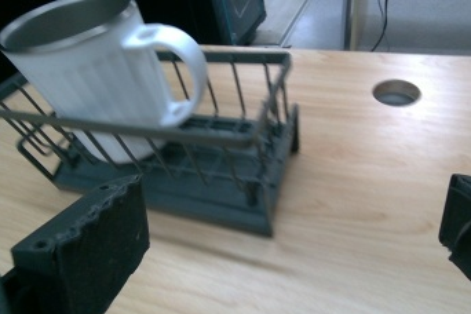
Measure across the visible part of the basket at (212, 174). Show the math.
True size ≈ 25.2 cm
Edges: (17, 143), (298, 143)
Size in pixels = 298 - 17 = 281 px
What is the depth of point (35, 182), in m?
0.318
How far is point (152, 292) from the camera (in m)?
0.218
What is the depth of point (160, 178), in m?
0.264
